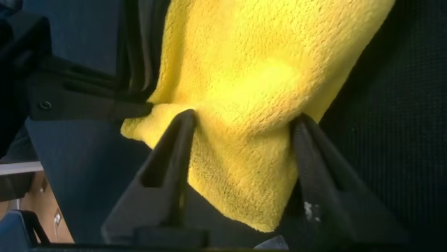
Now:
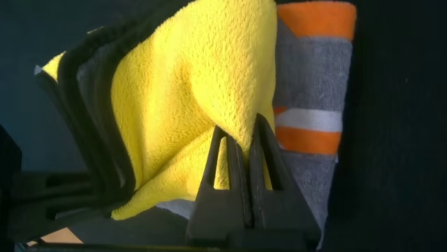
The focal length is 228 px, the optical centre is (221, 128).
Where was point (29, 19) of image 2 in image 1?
out of view
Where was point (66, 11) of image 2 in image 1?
out of view
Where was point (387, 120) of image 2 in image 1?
out of view
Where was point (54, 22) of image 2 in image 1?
out of view
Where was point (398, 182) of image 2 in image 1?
out of view
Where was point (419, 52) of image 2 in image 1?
out of view
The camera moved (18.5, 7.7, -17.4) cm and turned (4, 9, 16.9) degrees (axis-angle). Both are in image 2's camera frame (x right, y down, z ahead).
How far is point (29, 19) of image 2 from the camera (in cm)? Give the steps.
Same point in image 1: out of view, so can't triangulate
Depth ≈ 38.3 cm
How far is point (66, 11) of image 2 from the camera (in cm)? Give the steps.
Same point in image 1: out of view, so can't triangulate
Depth ≈ 34.1 cm
